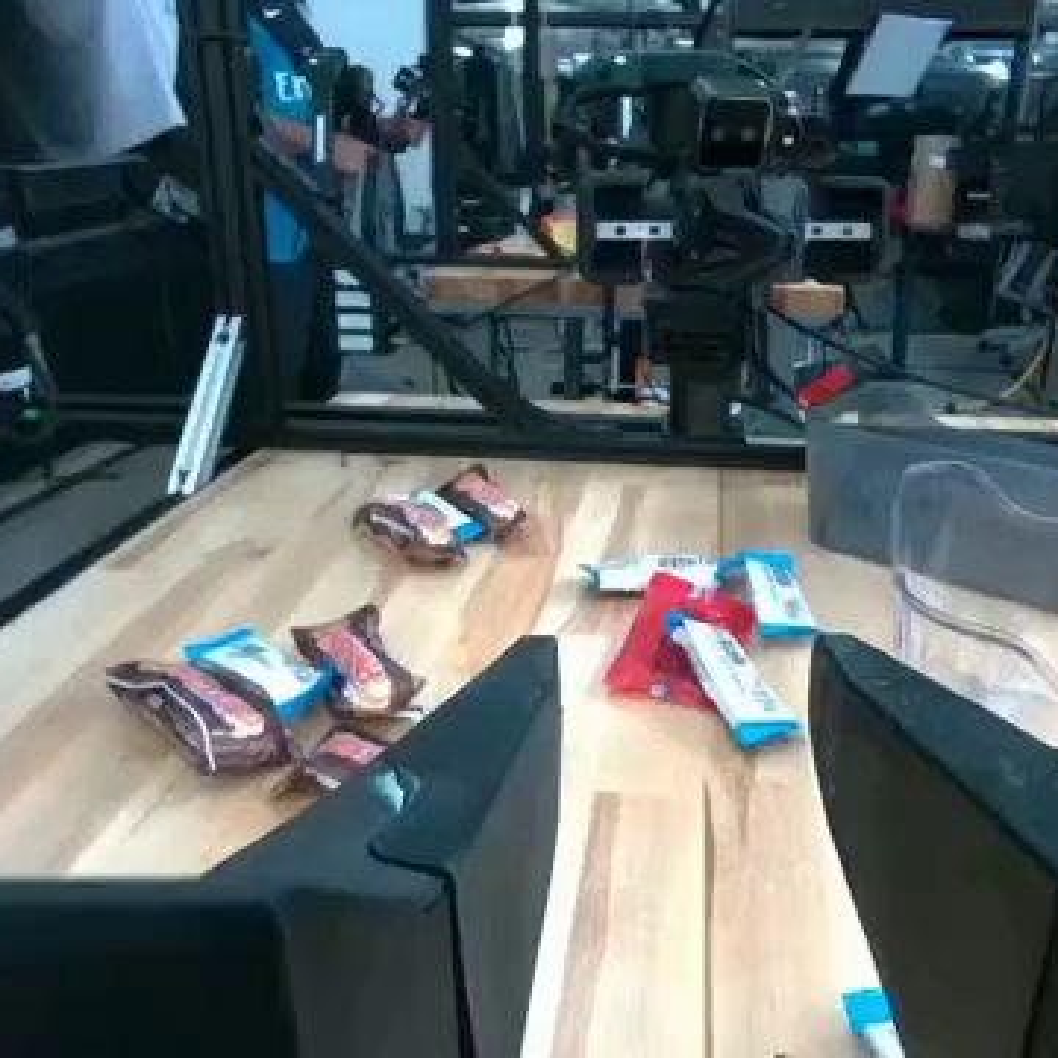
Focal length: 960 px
[INFO] the dark brown candy bar near (227, 736) grip opening: 3 cm
[INFO] the dark brown candy bar near (227, 736) distance from lens: 37 cm
